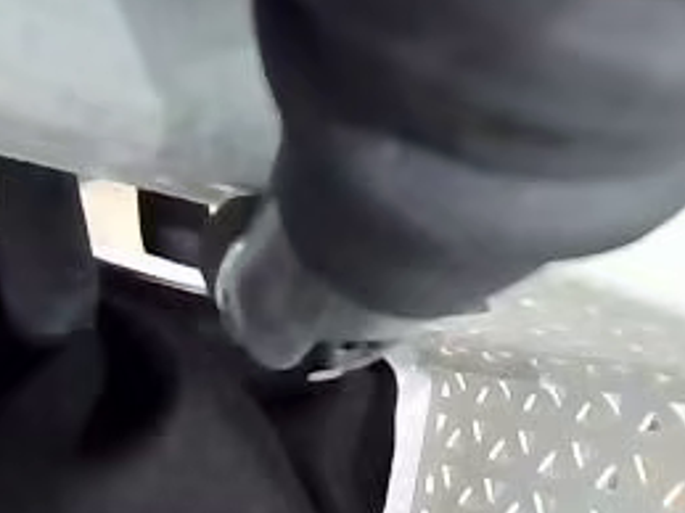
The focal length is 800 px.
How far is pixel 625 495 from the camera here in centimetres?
19.7

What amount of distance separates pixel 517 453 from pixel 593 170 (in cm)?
18.2

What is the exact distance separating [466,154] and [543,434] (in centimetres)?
17.7

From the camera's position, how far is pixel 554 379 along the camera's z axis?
21.0cm

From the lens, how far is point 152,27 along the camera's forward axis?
74 millimetres

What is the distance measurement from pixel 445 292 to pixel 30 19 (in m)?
0.04

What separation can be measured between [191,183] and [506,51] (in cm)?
4.6

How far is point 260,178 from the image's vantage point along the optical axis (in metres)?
0.09

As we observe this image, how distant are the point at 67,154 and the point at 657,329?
9.4cm

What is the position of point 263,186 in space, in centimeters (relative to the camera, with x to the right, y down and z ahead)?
(-0.9, -0.8, 8.6)

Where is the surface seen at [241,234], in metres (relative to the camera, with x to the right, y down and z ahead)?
(-0.012, -0.003, 0.093)

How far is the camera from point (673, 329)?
0.421ft

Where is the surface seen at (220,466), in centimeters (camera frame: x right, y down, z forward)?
(-2.3, 4.0, 15.0)

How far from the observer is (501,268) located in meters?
0.07

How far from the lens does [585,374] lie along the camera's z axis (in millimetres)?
199

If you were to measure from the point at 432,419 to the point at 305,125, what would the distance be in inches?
8.99

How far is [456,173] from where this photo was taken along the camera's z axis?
60 mm

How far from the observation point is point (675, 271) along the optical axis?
11.0 cm
